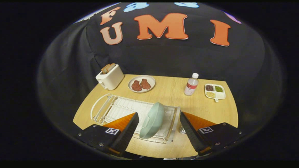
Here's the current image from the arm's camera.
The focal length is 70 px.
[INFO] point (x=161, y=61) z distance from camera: 0.501 meters.
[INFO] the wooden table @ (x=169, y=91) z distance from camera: 0.459 meters.
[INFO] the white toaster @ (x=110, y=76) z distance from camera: 0.468 meters.
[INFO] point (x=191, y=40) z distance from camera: 0.317 meters.
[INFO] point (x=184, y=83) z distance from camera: 0.486 meters.
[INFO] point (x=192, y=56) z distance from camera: 0.392 meters.
